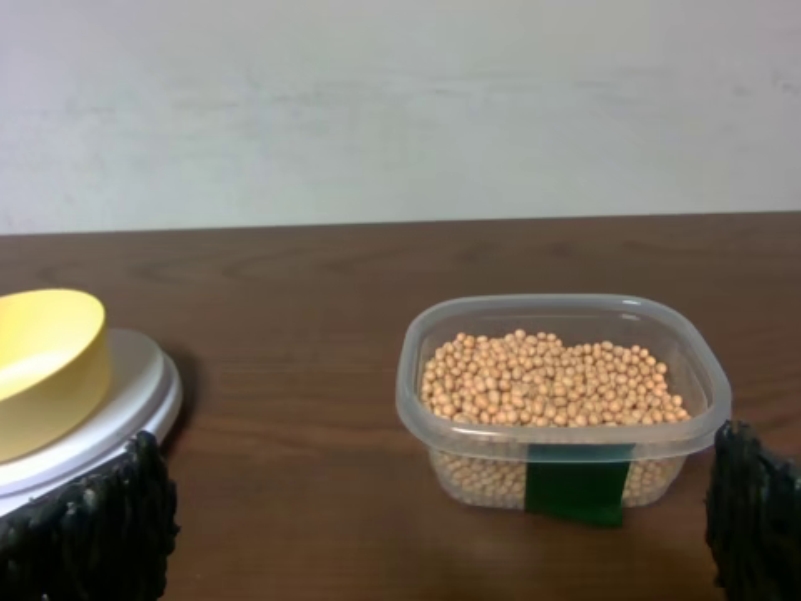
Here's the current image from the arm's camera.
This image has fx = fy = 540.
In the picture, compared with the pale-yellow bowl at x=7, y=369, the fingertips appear lower.
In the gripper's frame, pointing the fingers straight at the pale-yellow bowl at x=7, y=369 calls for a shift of 0.27 m to the left and 0.11 m down.
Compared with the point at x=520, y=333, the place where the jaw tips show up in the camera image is lower.
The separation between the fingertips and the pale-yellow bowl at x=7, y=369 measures 0.36 m.
